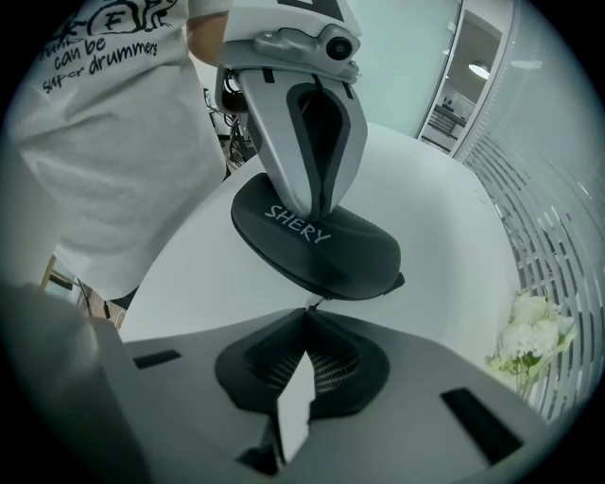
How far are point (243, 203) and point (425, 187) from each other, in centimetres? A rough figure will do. 30
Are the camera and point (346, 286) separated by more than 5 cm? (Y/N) Y
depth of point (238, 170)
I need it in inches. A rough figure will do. 9
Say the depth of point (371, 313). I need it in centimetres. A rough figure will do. 12
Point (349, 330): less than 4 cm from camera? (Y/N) N
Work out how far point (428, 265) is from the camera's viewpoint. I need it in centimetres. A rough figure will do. 14
